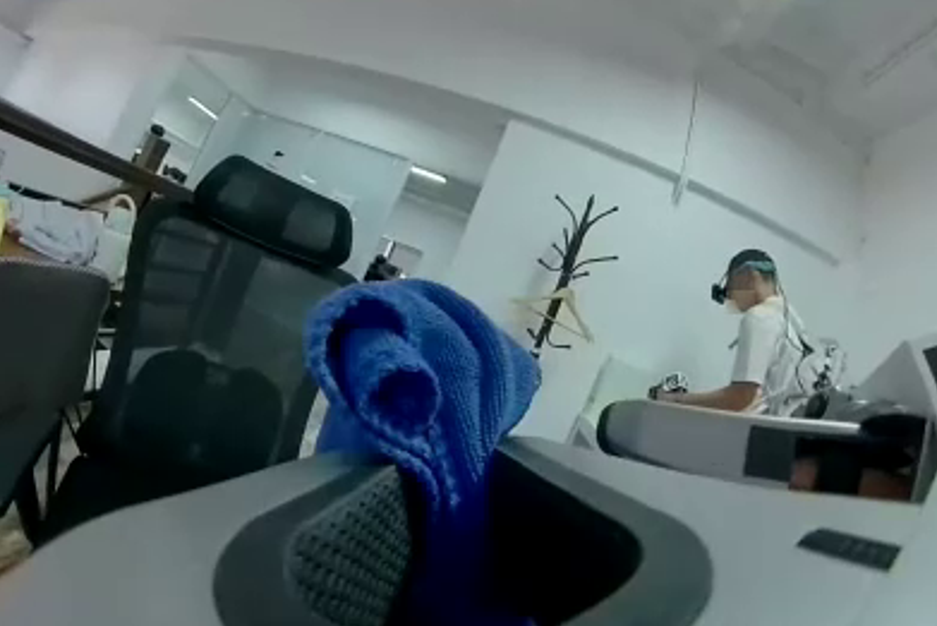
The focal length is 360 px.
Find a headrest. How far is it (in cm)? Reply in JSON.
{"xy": [240, 195], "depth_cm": 70.2}
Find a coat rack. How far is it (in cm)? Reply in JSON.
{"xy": [569, 269], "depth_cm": 159.6}
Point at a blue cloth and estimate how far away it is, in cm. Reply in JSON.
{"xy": [420, 380], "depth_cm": 8.4}
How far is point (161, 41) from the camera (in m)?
2.56
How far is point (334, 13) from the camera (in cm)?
219.0
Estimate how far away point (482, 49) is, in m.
2.02
